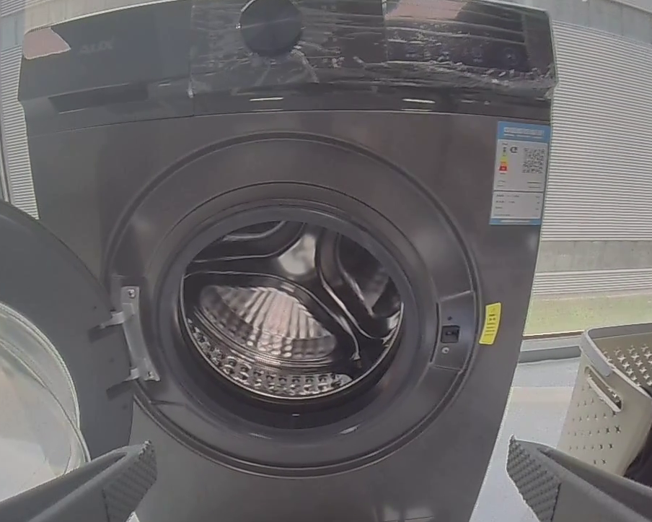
> At what distance from the camera does the point at (295, 55) appear?
A: 13in B: 24in
A
> what is distance between the point at (295, 55) and the point at (210, 207)
A: 3in B: 4in C: 7in
C
> Quick one: depth of the point at (604, 312)?
A: 46in B: 94in
A
> Compare the depth of the point at (210, 207) and the point at (295, 488). Which is farther?
A: the point at (210, 207) B: the point at (295, 488)
B
> What is the distance between the camera and the point at (98, 96)?
A: 13in B: 25in
A
